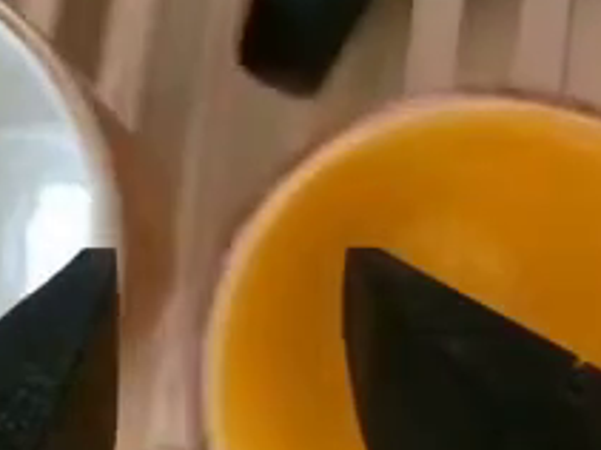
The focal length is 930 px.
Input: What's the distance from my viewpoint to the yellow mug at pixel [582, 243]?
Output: 18.0 centimeters.
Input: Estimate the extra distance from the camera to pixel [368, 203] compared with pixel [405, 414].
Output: 8.5 centimeters.
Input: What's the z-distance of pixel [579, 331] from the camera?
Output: 18.5 centimeters.
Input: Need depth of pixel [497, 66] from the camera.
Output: 26.1 centimeters.
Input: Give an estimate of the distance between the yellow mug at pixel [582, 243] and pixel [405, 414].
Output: 9.9 centimeters.
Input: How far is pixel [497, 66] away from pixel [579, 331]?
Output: 9.9 centimeters.
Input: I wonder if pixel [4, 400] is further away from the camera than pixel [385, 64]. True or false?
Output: False.
